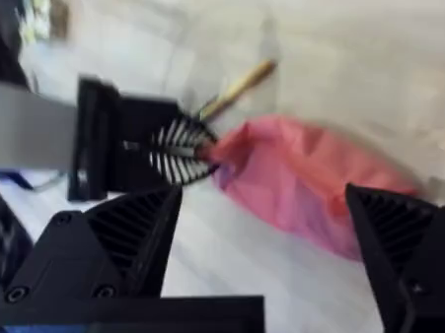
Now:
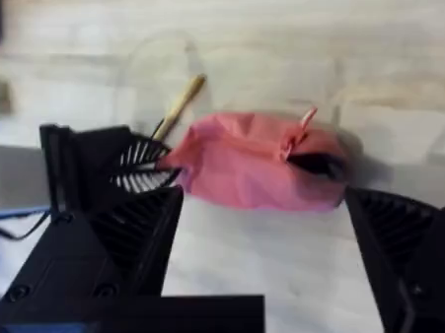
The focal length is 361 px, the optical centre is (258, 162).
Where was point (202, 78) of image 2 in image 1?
[272, 65]
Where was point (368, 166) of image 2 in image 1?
hidden
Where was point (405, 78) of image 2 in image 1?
out of view
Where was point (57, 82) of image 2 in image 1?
[117, 20]
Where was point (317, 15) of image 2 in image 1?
[437, 30]
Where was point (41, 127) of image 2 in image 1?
[81, 79]
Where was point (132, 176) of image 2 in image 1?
[167, 159]
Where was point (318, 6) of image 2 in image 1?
[442, 19]
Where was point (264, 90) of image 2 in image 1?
[341, 101]
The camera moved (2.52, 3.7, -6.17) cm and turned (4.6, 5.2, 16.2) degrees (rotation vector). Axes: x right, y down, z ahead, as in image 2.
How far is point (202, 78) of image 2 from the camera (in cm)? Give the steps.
In image 1: (272, 65)
Lens distortion: small
Corrected for the turn = (272, 65) rotated by (-4.6, -5.2, -16.2) degrees = (216, 99)
Disparity in y = 99 - 78 = 21 px
Pixels from centre = 99 - 162 = -63 px
Depth = (focal length * move down - pixels from centre * move ahead) / disparity = (361 * 3.7 - (-63) * (-6.17)) / 21 = (1335.7 - 388.71) / 21 = 946.99 / 21 = 45.1 cm
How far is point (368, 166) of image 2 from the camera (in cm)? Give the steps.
In image 1: hidden, so can't triangulate
Depth ≈ 35.9 cm
